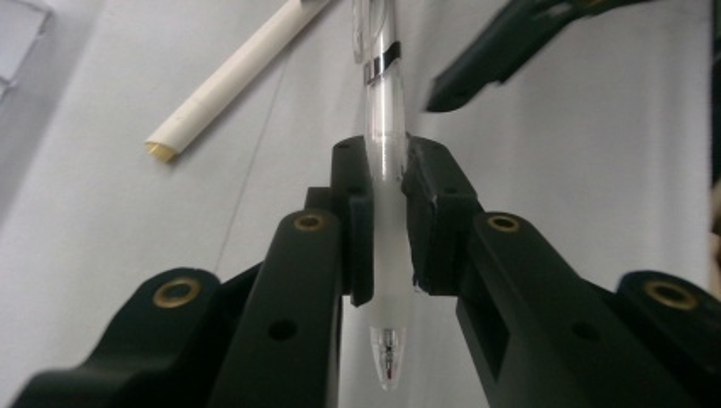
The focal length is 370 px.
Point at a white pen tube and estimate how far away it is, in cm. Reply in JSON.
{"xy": [181, 128], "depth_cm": 15.1}
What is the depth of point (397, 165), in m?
0.096
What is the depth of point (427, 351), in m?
0.144
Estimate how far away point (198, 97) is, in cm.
15.4
